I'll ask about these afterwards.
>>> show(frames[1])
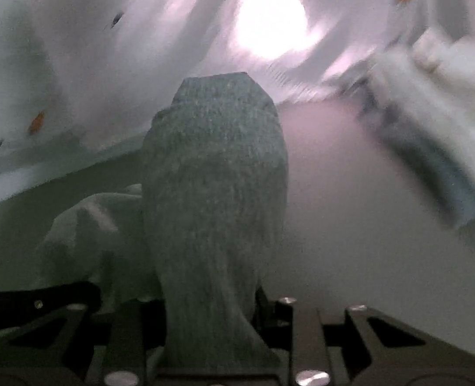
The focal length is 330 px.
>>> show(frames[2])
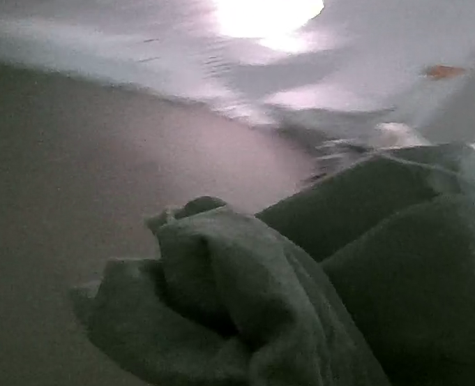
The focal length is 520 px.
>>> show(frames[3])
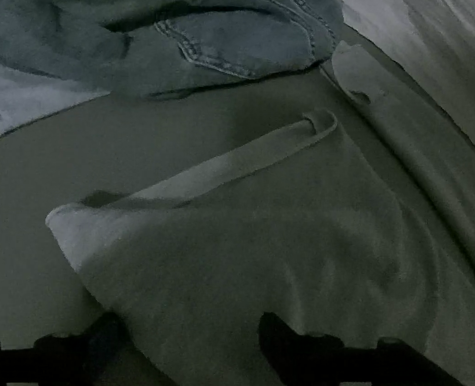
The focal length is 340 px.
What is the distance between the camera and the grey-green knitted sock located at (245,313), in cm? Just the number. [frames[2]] 12.7
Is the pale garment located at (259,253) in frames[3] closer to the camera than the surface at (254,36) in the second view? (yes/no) Yes.
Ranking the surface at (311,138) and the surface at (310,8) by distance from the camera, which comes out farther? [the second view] surface at (311,138)
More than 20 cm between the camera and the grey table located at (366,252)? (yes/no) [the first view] Yes.
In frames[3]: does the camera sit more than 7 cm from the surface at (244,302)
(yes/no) Yes.
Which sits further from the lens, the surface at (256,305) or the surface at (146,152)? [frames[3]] surface at (146,152)
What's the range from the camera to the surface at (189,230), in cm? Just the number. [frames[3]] 18.3
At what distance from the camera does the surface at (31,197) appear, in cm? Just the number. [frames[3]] 16.8
